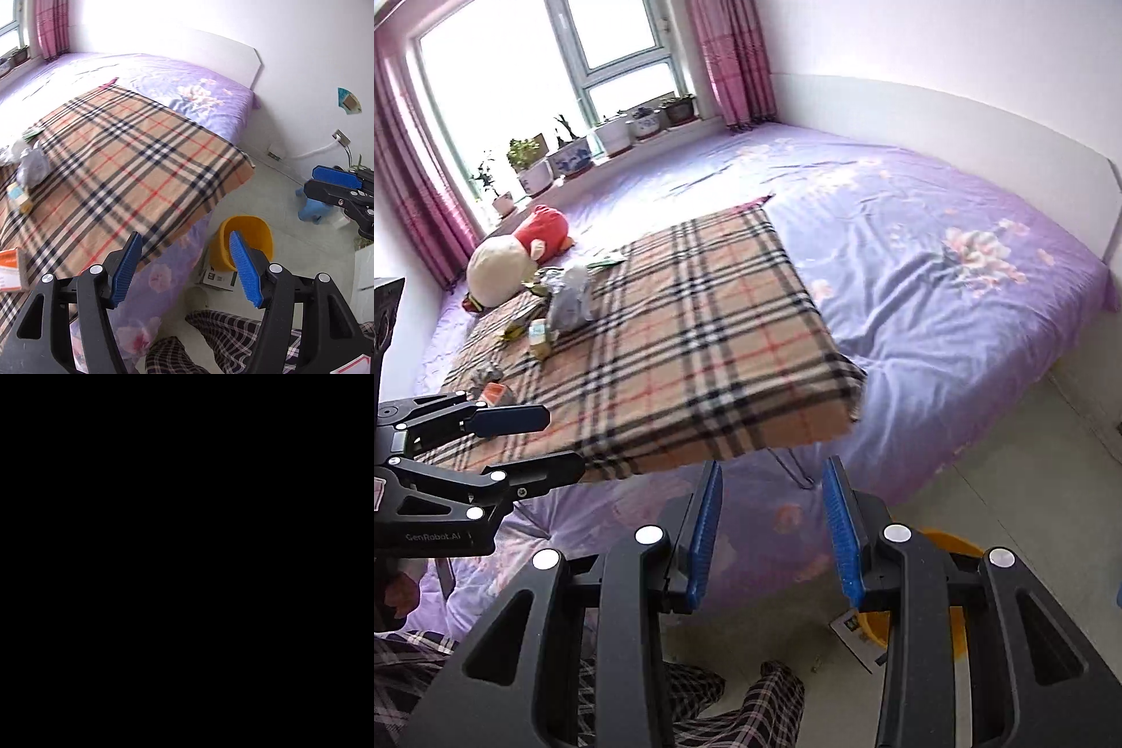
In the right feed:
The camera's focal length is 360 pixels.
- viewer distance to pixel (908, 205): 84.3 cm
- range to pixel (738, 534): 44.2 cm
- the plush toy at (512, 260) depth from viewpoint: 105.5 cm
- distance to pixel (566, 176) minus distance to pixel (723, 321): 123.3 cm
